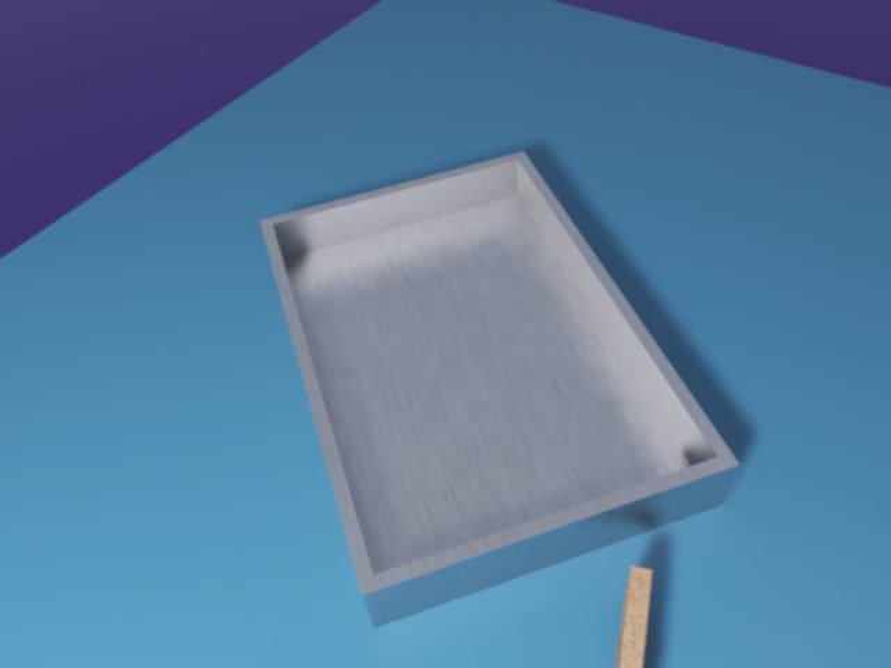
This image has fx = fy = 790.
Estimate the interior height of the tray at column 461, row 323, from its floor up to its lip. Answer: 31mm
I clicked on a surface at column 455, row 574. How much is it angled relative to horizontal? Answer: 90 deg
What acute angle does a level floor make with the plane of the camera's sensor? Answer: 41 deg
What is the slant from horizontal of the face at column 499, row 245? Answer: 0 deg
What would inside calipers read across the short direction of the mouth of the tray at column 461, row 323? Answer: 172mm
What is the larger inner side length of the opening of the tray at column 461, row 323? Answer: 257mm
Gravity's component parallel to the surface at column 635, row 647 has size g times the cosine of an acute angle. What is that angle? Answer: 89 deg
